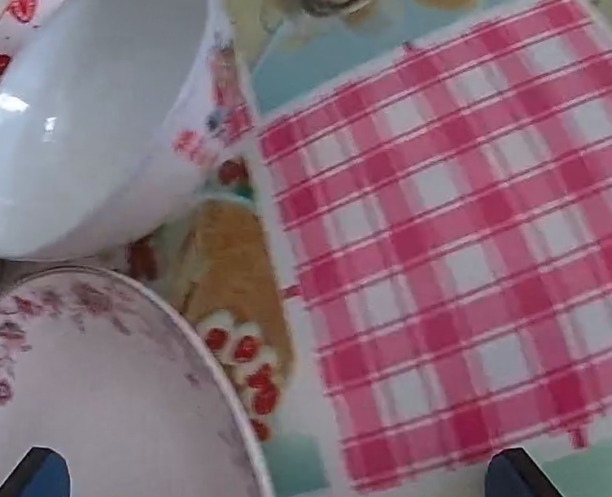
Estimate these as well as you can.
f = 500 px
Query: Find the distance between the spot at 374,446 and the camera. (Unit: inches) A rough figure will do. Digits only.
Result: 5
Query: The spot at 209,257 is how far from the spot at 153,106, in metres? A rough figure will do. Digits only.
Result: 0.06
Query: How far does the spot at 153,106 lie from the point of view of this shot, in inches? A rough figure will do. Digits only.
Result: 7
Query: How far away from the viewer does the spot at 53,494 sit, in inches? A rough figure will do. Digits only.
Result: 3
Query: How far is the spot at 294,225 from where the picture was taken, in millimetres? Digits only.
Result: 166
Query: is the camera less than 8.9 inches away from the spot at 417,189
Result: Yes.
